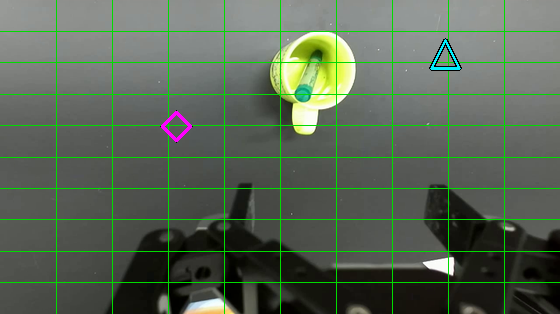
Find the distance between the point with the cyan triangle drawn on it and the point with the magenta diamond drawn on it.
Close to 41.9 cm.

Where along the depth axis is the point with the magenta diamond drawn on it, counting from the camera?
43.7 cm or so.

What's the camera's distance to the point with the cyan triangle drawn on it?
49.9 cm or so.

